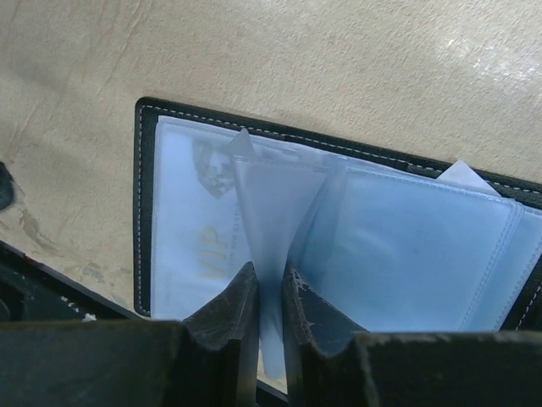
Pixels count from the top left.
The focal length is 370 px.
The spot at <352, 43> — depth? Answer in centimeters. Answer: The distance from the camera to the spot at <352, 43> is 11.7 centimeters.
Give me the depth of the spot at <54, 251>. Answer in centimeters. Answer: From the viewpoint of this photo, the spot at <54, 251> is 18.7 centimeters away.
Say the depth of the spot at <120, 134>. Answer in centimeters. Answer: The estimated depth of the spot at <120, 134> from the camera is 15.1 centimeters.
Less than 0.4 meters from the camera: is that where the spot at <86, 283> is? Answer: Yes
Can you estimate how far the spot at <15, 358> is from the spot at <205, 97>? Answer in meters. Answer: The distance of the spot at <205, 97> from the spot at <15, 358> is about 0.117 meters.
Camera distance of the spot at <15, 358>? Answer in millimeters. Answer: The camera is separated from the spot at <15, 358> by 31 millimeters.
